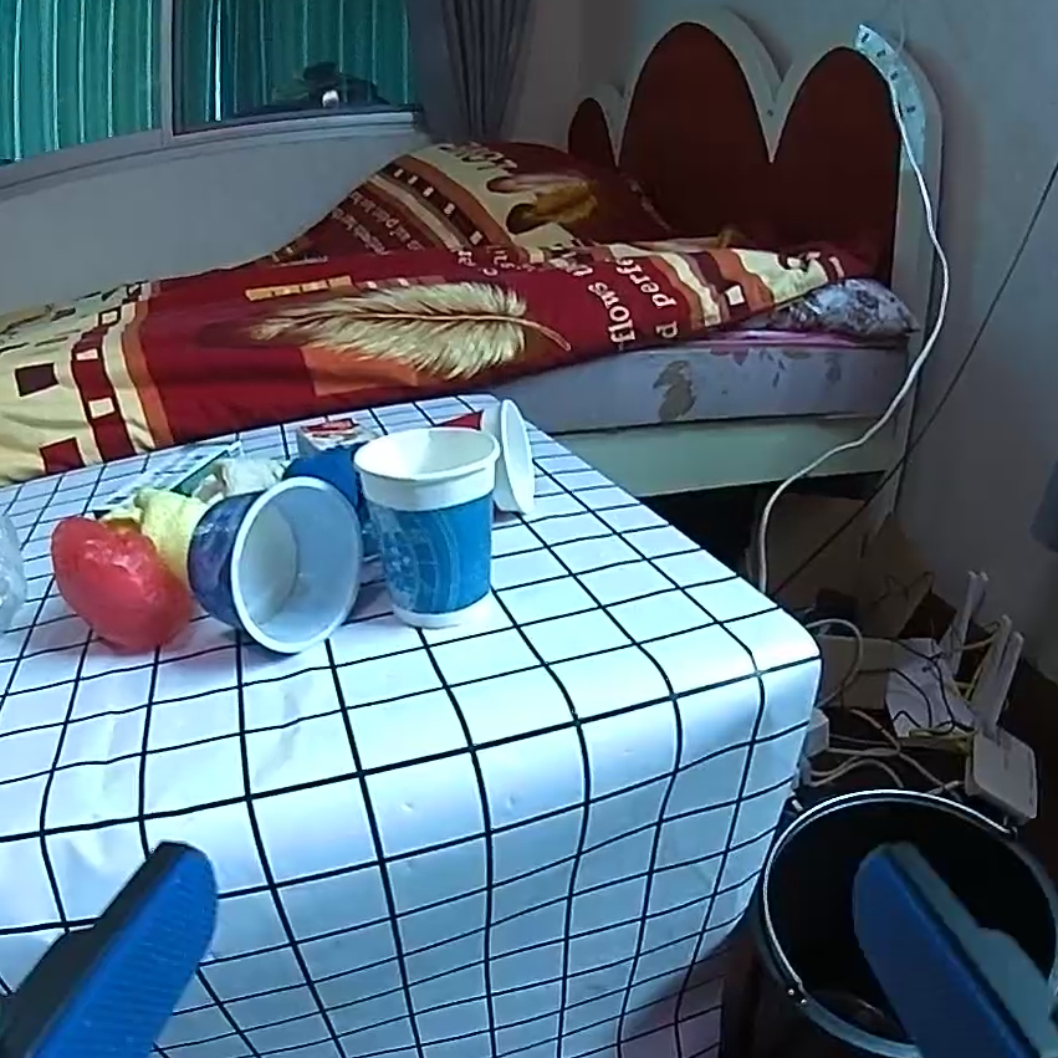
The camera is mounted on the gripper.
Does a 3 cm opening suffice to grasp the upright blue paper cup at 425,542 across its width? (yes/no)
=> No
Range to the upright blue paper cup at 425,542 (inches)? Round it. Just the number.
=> 14
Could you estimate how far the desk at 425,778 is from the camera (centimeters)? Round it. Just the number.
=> 30
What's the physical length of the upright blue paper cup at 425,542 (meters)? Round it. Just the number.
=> 0.09
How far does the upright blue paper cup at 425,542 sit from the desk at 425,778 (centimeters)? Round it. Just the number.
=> 11
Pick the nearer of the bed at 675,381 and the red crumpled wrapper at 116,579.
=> red crumpled wrapper
